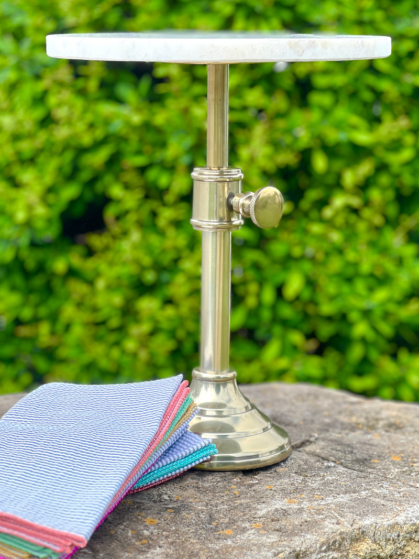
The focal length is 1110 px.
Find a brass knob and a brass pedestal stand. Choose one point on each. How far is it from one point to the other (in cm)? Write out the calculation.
Brass knob: pixel (260, 206), depth ≈ 97.2 cm
Brass pedestal stand: pixel (224, 208), depth ≈ 101.6 cm
Difference in the image plane ≈ 3.1 cm
Depth difference = 101.6 - 97.2 = 4.4 cm
Straight-line distance = sqrt(difference in the image plane^2 + depth difference^2) = sqrt(3.1^2 + 4.4^2) = 5.4 cm
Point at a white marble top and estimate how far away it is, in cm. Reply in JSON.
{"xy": [217, 47], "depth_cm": 86.7}
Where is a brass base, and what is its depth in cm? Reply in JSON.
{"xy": [234, 425], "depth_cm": 103.6}
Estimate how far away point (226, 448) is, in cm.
102.7
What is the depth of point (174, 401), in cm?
100.3
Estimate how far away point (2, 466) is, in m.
0.928
